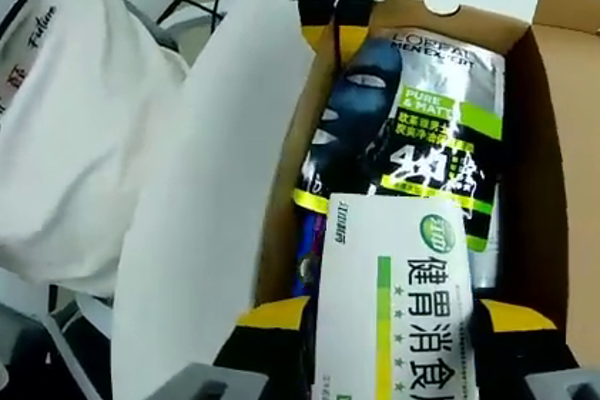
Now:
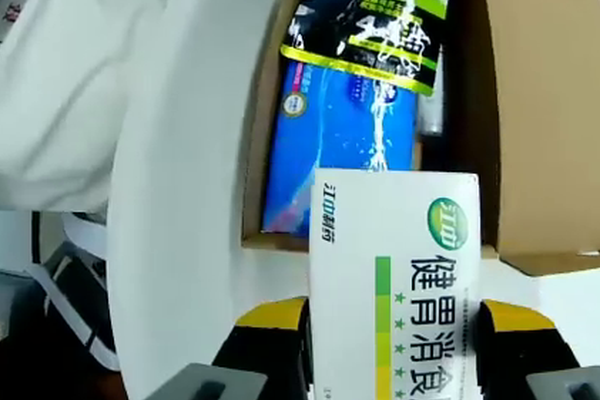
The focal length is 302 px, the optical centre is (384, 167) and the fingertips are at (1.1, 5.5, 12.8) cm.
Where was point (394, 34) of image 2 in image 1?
[438, 170]
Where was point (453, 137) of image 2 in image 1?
[511, 292]
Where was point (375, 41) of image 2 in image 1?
[414, 183]
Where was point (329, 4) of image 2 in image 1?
[356, 129]
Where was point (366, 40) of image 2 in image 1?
[404, 181]
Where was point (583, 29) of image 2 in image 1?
out of view
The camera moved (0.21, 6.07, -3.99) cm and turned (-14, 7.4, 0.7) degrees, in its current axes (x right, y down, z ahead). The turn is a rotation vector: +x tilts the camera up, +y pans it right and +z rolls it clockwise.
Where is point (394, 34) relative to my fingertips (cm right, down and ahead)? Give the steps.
Match in image 1: (438, 170)
Lens distortion: too large to triangulate
Depth by eye ~ 21.5 cm
Right of the camera ~ 0.7 cm
Down from the camera ~ -10.2 cm
From the fingertips = (right, down, depth) - fingertips = (0.7, -10.2, 21.5) - (1.1, 5.5, 12.8) = (-0.4, -15.7, 8.7) cm
If I closed now, would that point be between the fingertips? no
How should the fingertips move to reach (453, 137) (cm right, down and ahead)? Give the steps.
Match in image 1: (511, 292)
Lens distortion: too large to triangulate
Depth by eye ~ 25.0 cm
Right of the camera = (x - centre x) * depth / focal length = (453 - 384) * 25.0 / 302 = 5.7 cm
Down from the camera = (y - centre y) * depth / focal length = (137 - 167) * 25.0 / 302 = -2.5 cm
From the fingertips = (right, down, depth) - fingertips = (5.7, -2.5, 25.0) - (1.1, 5.5, 12.8) = (4.6, -8.0, 12.2) cm
If I closed now, would that point be between the fingertips? no
